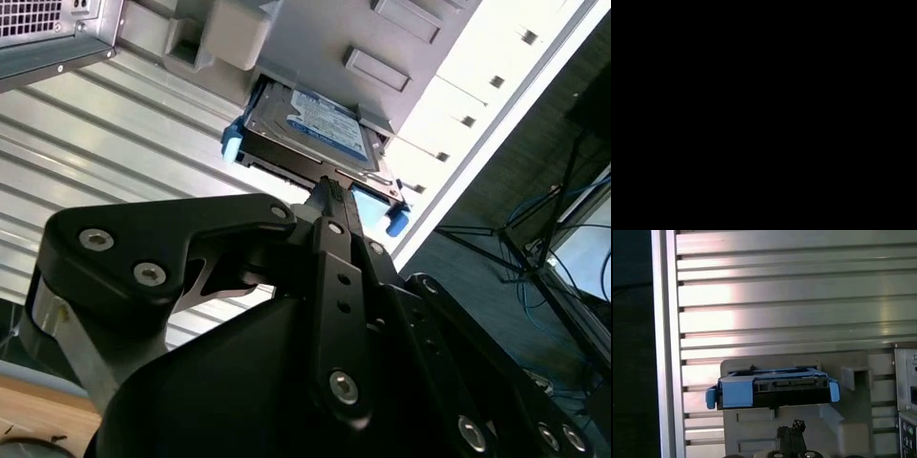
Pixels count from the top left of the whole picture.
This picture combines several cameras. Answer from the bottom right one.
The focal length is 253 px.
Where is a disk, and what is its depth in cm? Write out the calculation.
Location: (774, 388)
Endpoints: (706, 392), (838, 384)
Size in the image = sqrt((838 - 706)^2 + (392 - 384)^2) = 132 px
Physical size ≈ 11.1 cm
Depth = focal length * physical size / size in the image = 253 * 11.1 / 132 = 21.3 cm
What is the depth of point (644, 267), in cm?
121.1
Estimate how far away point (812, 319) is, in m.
0.379
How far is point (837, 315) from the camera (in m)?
0.379
